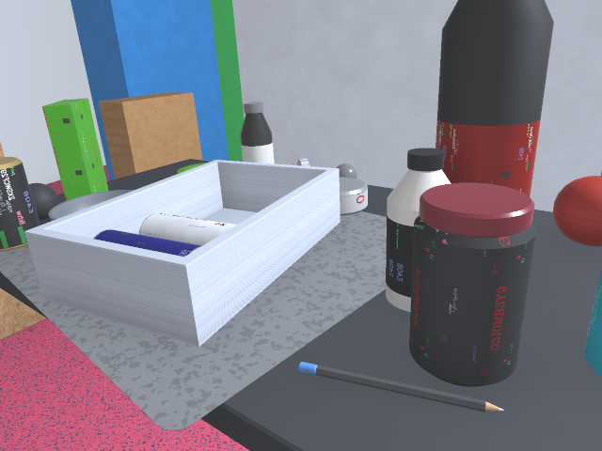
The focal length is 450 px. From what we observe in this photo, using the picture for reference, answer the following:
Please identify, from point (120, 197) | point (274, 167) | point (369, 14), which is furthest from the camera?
point (369, 14)

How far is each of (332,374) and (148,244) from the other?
0.730 feet

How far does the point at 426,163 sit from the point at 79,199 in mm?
484

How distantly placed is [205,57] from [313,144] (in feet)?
5.395

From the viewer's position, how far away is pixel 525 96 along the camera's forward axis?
0.367m

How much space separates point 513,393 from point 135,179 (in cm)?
77.8

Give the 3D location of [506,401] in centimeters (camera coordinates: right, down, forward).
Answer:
(13.5, 11.6, 29.7)

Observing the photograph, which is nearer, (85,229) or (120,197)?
(85,229)

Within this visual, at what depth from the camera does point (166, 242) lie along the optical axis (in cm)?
43.5

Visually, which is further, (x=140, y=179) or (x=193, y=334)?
(x=140, y=179)

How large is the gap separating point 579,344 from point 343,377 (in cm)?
18.7

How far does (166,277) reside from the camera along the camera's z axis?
0.359 metres

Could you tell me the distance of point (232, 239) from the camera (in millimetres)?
394

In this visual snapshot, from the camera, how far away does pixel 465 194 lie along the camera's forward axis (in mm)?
301

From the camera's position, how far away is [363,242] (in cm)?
54.6

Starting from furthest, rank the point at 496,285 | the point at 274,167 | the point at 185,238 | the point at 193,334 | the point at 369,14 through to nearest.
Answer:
the point at 369,14 > the point at 274,167 > the point at 185,238 > the point at 193,334 > the point at 496,285

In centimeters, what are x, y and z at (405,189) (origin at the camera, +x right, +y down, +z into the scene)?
(8.8, -3.0, 37.6)

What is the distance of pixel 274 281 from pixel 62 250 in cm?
20.2

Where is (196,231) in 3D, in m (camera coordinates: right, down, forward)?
(-0.110, 0.006, 0.472)

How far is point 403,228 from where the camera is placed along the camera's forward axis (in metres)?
0.378

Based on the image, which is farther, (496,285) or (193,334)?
(193,334)

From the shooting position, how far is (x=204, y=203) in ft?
2.128

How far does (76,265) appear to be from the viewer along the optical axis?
41.1 centimetres
